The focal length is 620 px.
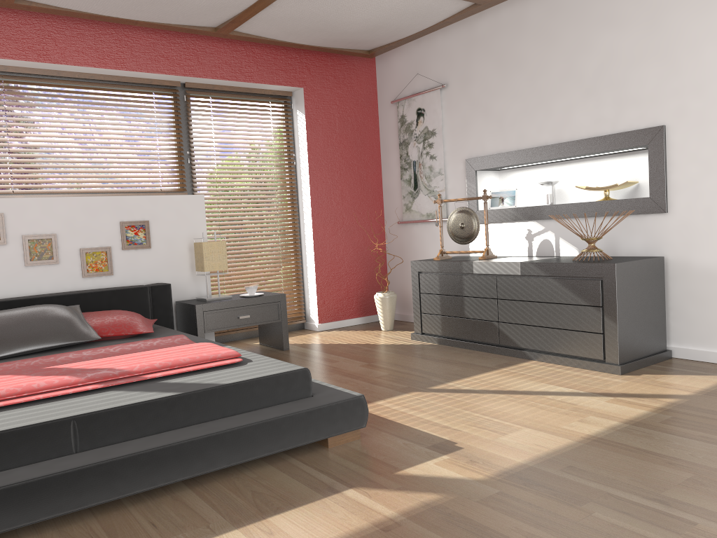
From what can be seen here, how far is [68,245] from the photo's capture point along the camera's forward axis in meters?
4.16

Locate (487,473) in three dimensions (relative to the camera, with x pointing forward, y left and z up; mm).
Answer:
(2164, -450, -711)

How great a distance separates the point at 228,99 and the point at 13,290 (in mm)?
2211

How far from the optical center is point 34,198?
159 inches

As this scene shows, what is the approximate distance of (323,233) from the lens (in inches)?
215

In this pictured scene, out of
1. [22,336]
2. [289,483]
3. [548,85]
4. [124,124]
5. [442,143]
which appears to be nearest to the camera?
[289,483]

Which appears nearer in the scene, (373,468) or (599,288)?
(373,468)

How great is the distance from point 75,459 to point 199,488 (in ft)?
1.39

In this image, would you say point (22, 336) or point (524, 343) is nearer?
point (22, 336)

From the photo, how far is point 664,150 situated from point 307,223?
114 inches

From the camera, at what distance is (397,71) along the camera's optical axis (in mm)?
5519

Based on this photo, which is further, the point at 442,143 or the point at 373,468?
the point at 442,143

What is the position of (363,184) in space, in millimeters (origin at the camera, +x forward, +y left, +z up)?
(5694, -42, 774)

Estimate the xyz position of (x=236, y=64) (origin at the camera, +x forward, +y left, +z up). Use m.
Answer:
(4.95, 0.97, 1.63)

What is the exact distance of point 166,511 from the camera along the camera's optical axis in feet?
6.59

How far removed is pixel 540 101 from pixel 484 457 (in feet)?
9.37

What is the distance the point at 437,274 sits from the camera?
14.8ft

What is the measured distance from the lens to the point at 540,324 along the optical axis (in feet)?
12.4

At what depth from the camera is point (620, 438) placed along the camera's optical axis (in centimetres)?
242

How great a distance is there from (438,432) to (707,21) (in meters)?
2.69

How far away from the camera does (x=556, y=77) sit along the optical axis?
4.20m

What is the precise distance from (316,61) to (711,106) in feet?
10.4

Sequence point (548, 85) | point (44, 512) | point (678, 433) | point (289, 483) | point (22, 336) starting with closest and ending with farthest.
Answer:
point (44, 512)
point (289, 483)
point (678, 433)
point (22, 336)
point (548, 85)
